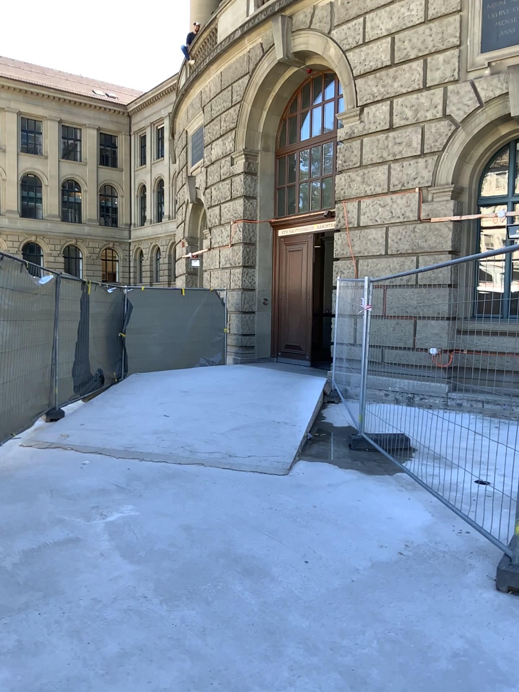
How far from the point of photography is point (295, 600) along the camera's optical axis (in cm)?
295

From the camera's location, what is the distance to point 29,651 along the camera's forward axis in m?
2.47

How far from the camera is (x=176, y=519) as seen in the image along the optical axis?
4066 millimetres

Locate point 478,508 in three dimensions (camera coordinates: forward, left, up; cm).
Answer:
(385, -146, -110)

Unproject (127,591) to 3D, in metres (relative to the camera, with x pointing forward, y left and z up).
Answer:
(2.99, 0.69, -1.29)

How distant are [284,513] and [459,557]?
126 centimetres

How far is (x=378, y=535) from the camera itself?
3.88 meters

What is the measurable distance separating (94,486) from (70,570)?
1536 mm

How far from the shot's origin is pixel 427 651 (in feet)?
8.43

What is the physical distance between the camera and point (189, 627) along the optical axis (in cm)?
267

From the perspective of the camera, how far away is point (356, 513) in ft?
14.1

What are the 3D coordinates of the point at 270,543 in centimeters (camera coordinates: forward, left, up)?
(368, -6, -128)

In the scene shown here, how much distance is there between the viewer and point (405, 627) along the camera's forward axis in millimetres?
2752

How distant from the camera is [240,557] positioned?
136 inches
